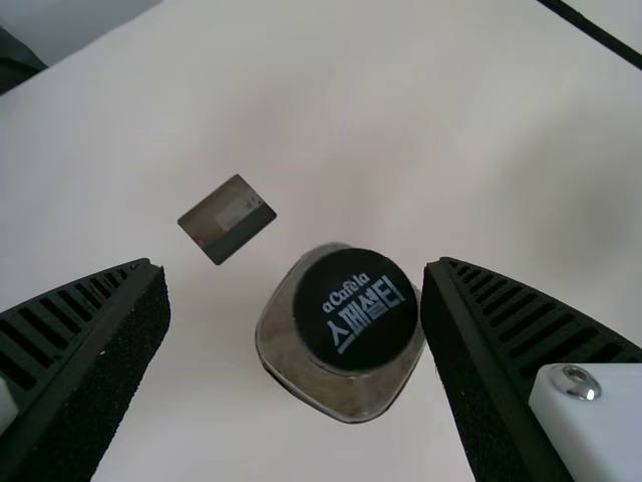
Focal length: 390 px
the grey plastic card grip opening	6.1 centimeters
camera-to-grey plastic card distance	31.0 centimeters
